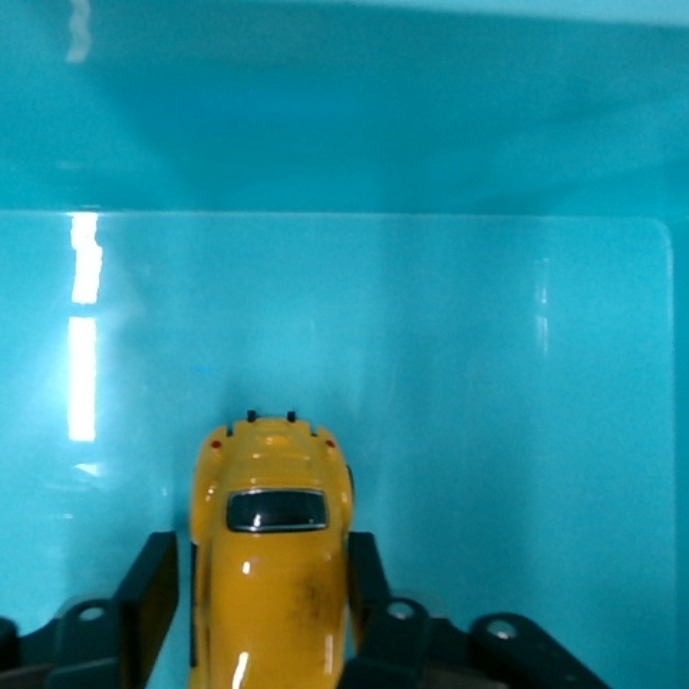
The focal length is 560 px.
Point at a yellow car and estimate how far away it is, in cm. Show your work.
Location: (270, 517)
Edge pixels: (192, 550), (344, 551)
Size in pixels = sqrt((344 - 192)**2 + (551 - 550)**2) = 152 px
Real size ~ 3.8 cm
Distance from the camera = focal length * real size / size in pixels = 560 * 3.8 / 152 = 14.0 cm
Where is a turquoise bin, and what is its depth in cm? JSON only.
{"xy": [442, 228], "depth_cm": 18.1}
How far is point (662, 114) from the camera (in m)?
0.115
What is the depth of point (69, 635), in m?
0.108
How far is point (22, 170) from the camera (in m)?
0.135
